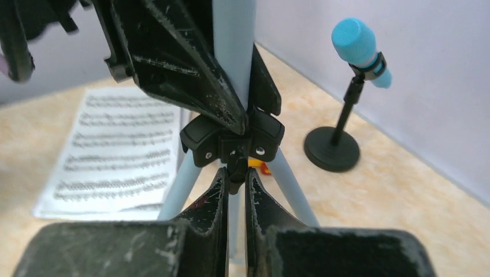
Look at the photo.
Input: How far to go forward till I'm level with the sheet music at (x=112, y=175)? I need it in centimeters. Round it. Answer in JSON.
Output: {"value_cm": 15}
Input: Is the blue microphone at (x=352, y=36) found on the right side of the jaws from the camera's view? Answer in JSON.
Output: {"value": true}
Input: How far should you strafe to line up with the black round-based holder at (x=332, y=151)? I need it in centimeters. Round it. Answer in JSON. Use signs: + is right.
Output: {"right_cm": 17}
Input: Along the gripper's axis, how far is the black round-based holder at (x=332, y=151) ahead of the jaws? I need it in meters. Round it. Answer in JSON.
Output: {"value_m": 0.22}
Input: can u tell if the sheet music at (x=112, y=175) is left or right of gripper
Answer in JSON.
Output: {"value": "left"}
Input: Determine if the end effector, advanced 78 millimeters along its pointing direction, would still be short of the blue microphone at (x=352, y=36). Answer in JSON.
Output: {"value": true}
